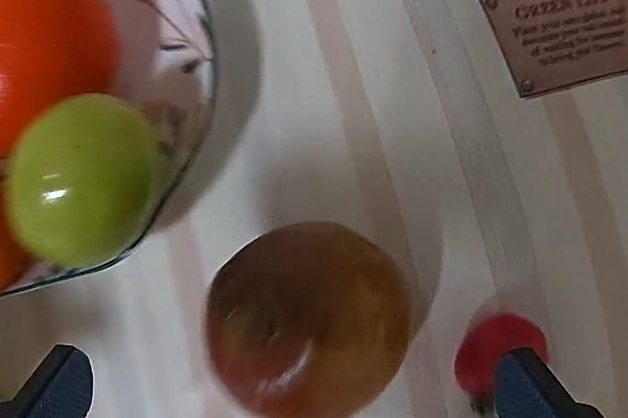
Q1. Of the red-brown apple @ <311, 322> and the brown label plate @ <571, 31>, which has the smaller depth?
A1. the red-brown apple

